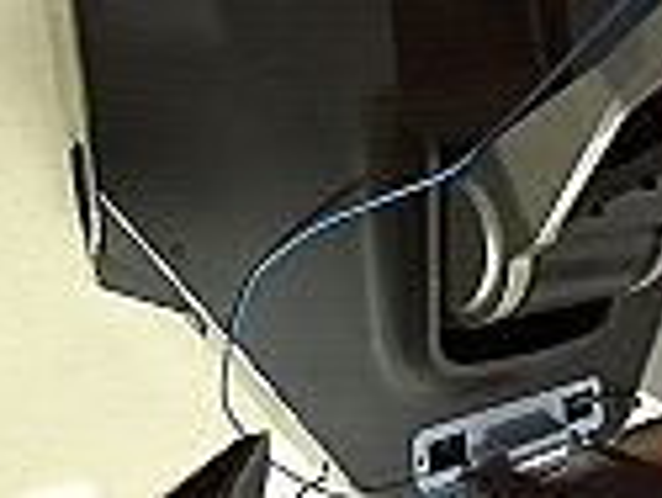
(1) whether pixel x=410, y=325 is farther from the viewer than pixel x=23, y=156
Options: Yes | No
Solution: No
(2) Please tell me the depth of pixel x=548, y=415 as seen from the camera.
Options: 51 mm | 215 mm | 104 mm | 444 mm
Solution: 444 mm
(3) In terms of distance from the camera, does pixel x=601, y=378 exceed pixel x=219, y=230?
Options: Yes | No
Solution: Yes
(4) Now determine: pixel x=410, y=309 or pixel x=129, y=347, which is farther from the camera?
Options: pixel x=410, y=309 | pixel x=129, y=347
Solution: pixel x=129, y=347
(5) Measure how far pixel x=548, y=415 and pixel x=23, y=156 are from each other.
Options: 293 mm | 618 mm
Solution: 618 mm
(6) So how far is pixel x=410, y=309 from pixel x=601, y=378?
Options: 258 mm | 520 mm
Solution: 258 mm
